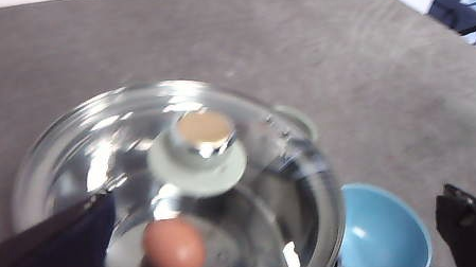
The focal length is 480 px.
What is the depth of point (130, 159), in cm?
43.5
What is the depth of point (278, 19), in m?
0.888
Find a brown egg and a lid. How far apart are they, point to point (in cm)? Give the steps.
Brown egg: at (183, 259), depth ≈ 37.8 cm
Lid: at (193, 152), depth ≈ 32.3 cm
Offset in the image plane ≈ 9.1 cm
Depth offset = 37.8 − 32.3 = 5.5 cm
Total distance = √(offset in the image plane² + depth offset²) = √(9.1² + 5.5²) = 10.6 cm
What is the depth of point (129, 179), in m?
0.435
